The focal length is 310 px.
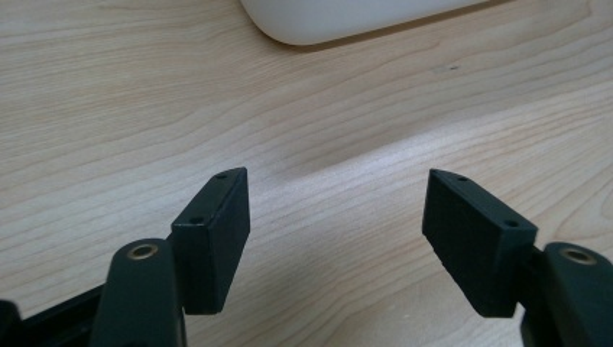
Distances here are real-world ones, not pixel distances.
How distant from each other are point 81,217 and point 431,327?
15.5 centimetres

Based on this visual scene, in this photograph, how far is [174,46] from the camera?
0.594 feet

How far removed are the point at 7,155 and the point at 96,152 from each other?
38 mm

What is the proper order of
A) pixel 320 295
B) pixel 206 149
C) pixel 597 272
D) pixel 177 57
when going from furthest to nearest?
pixel 177 57
pixel 206 149
pixel 320 295
pixel 597 272

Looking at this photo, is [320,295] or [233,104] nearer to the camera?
[320,295]

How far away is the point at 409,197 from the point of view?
0.497 feet

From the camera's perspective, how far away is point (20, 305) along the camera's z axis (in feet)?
0.393

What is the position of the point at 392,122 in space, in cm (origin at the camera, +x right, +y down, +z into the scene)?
(4.6, -2.8, 17.0)

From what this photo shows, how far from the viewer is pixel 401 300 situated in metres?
0.131

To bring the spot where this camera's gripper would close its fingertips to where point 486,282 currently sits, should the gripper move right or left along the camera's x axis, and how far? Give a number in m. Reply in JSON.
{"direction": "right", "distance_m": 0.033}

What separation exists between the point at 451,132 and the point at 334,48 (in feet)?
0.277

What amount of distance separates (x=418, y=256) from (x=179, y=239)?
10.7 cm

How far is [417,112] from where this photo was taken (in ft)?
0.572

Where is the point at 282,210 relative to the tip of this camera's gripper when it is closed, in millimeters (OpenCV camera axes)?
(-21, 9, 30)

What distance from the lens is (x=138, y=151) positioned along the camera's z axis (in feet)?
0.496

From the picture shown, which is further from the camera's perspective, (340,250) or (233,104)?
(233,104)

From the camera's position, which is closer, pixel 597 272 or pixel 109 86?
pixel 597 272

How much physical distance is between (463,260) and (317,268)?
66 mm

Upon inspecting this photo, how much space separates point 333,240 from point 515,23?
0.659 ft

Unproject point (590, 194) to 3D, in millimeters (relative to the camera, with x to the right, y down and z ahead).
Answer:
(146, 11, 160)

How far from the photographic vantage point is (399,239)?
14.2 cm

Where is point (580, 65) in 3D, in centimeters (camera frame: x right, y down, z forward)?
(17.6, -7.0, 20.1)

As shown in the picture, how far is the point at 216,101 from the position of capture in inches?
6.57

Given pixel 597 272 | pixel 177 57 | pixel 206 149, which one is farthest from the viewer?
pixel 177 57

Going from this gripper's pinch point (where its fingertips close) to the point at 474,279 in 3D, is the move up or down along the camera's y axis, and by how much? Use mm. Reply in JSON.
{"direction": "down", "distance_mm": 19}

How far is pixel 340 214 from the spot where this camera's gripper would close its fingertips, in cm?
3.4

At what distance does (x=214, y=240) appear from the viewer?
0.237 ft
